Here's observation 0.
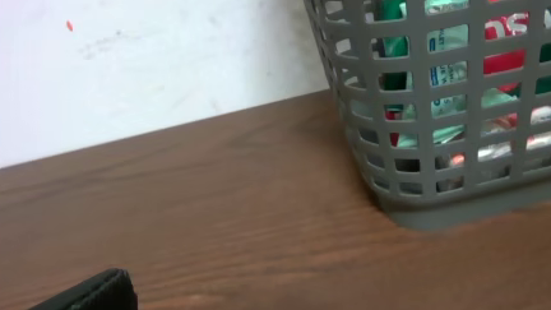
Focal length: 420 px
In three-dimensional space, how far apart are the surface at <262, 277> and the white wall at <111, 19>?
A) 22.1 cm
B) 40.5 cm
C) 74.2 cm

B

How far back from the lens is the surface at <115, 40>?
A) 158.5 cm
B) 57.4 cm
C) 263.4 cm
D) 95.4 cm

B

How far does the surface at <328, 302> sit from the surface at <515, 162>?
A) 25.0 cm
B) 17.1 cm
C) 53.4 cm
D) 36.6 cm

B

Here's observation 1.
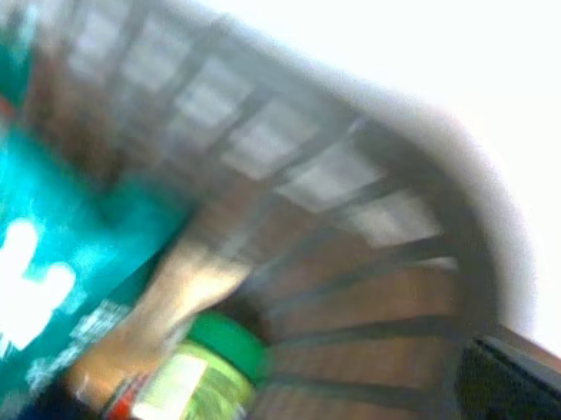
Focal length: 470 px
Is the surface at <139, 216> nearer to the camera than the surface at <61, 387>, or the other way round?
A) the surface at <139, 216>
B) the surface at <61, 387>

A

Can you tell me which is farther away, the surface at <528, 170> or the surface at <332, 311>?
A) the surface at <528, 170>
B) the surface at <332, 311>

A

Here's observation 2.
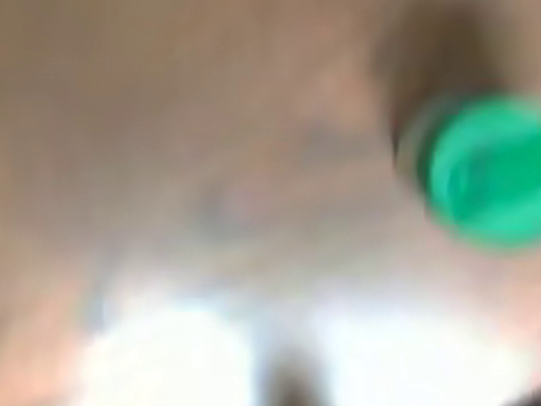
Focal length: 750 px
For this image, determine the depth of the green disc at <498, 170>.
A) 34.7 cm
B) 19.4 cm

A

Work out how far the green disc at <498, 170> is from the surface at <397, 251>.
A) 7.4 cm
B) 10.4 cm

B

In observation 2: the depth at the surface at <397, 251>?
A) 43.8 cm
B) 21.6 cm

A

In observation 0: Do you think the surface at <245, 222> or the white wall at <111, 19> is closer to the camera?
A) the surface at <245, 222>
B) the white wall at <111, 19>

A

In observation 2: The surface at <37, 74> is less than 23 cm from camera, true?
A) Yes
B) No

B

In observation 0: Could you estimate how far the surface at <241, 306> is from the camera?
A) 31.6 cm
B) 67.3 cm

A

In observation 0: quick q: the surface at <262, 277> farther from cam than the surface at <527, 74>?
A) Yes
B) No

A

